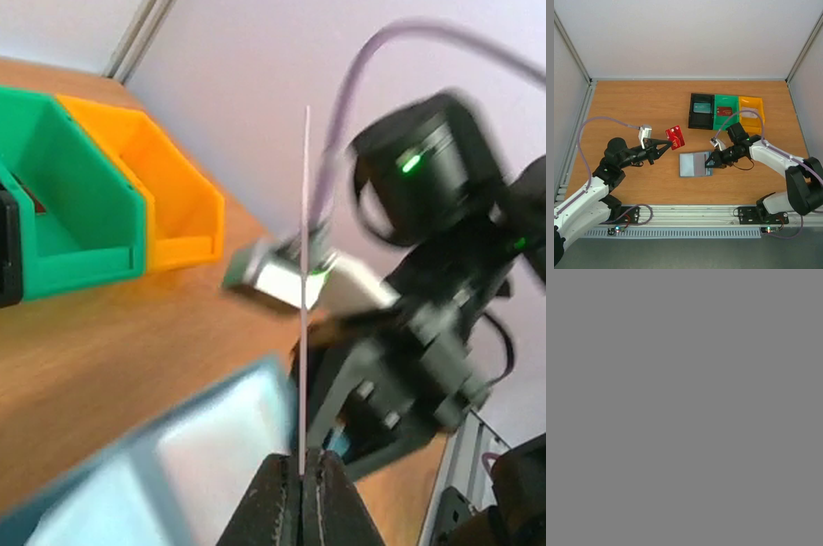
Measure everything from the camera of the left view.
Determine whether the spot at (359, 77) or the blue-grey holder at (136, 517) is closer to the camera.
The blue-grey holder at (136, 517).
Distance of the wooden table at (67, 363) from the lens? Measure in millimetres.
393 mm.
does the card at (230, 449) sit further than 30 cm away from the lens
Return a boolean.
False
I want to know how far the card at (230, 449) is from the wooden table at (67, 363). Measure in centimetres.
20.4 cm.
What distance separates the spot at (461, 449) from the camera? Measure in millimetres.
662 mm.
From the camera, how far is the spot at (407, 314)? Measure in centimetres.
25.3 cm.
